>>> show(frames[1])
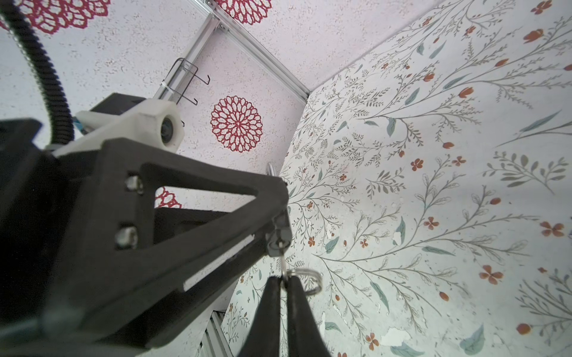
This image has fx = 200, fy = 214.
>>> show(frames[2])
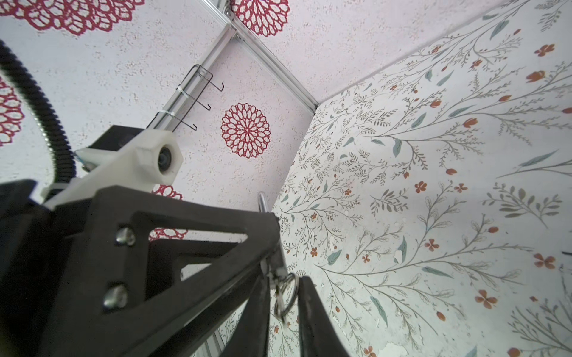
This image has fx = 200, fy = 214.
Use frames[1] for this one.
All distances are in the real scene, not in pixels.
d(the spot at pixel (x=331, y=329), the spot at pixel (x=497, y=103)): 32.6 cm
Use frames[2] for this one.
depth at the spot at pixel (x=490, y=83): 28.4 cm
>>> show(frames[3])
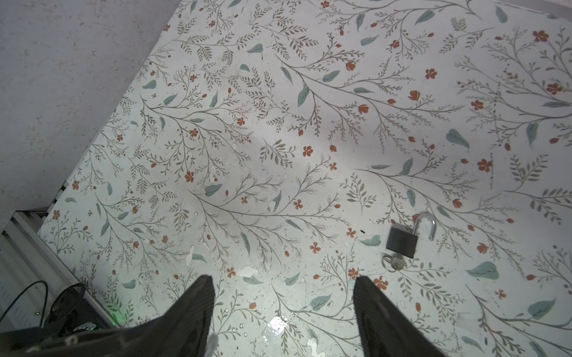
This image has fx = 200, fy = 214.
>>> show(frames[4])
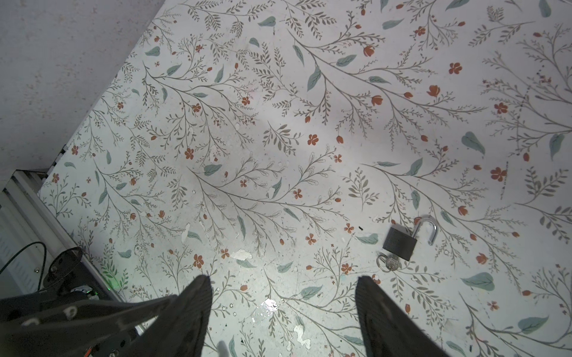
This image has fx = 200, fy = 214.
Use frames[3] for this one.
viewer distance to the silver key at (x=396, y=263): 25.9 cm
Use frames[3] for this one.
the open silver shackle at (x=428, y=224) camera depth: 26.6 cm
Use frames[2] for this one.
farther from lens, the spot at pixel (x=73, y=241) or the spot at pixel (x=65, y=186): the spot at pixel (x=65, y=186)
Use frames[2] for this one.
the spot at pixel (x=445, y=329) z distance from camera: 19.6 cm
